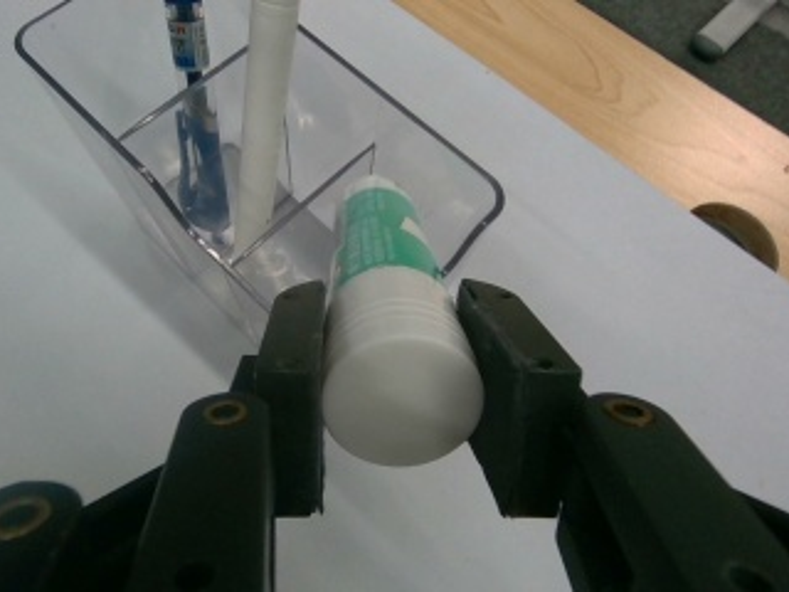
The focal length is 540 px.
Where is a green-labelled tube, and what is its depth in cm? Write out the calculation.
Pixel: (390, 321)
Opposite edges: (329, 320), (457, 320)
Span in the image = 457 − 329 = 128 px
Real span ≈ 2.2 cm
Distance = focal length × real span ÷ span in the image = 540 × 2.2 ÷ 128 = 9.3 cm
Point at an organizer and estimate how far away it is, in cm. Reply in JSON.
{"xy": [464, 205], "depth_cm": 14.8}
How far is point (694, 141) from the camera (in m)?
0.29
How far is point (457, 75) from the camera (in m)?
0.28
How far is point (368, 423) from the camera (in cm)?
8.6
